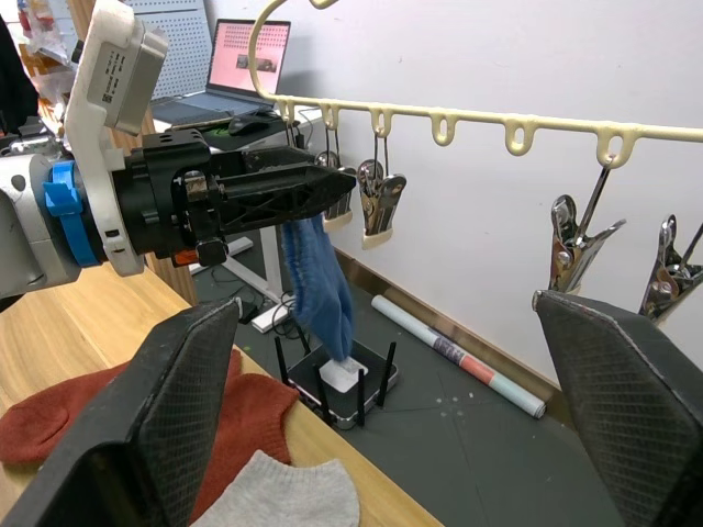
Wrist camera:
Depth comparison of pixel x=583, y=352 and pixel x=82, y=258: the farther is pixel x=82, y=258.
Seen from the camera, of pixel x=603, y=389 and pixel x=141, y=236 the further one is pixel x=141, y=236.
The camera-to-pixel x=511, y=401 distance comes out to 1.111 meters.
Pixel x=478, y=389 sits 1.148 meters from the camera.
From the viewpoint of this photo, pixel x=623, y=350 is 0.072 meters away.
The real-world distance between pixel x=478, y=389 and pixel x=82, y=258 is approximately 1.119 meters.
